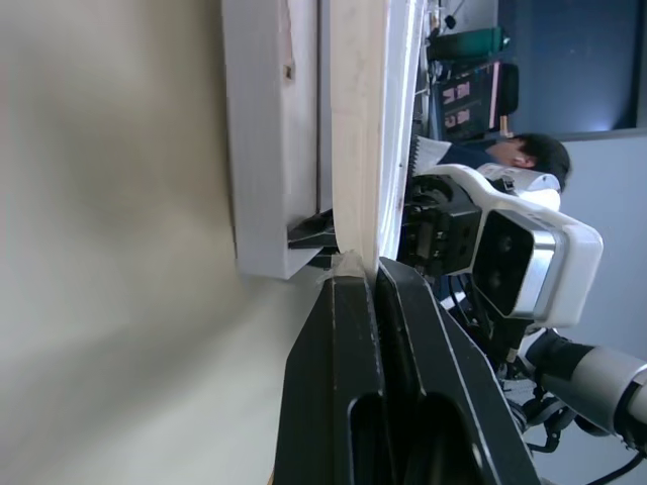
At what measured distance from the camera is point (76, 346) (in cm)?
8.5

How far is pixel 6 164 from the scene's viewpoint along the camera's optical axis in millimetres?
70

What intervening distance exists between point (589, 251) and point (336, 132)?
12.4 centimetres

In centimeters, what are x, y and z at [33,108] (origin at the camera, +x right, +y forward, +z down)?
(-5.4, 7.3, -2.5)

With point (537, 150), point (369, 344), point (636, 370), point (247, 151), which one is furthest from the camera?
point (537, 150)

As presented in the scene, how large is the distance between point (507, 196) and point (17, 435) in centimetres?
19.6

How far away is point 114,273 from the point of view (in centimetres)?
9.1

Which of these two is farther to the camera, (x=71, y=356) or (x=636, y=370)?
(x=636, y=370)

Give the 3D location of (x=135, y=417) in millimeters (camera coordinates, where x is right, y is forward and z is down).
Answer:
(-48, 101, 44)

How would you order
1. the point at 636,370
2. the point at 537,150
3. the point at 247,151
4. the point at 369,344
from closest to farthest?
the point at 369,344
the point at 247,151
the point at 636,370
the point at 537,150

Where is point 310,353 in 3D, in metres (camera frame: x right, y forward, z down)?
(-0.002, 0.065, 0.018)

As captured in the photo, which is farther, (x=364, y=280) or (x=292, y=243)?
(x=292, y=243)

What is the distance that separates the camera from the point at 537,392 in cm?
35.4

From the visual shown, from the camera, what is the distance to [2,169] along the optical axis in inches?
2.73

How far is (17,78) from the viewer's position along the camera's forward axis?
70 mm

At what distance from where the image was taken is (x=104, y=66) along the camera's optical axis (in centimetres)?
8.3

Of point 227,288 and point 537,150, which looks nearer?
point 227,288

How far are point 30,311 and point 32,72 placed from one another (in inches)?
1.77

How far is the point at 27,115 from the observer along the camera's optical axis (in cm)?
7.2

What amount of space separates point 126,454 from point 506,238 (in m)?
0.157

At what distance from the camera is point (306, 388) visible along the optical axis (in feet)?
0.200
